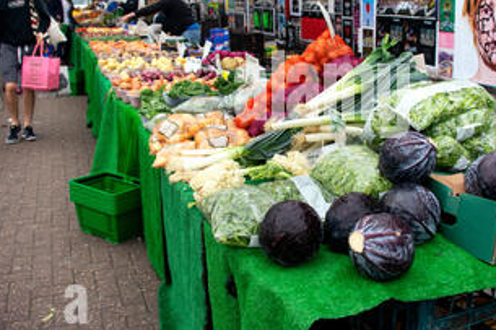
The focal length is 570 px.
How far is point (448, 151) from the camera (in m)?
2.516
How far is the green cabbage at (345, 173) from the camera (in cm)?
247.9
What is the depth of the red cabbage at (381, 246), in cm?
192.5
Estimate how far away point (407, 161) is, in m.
2.264
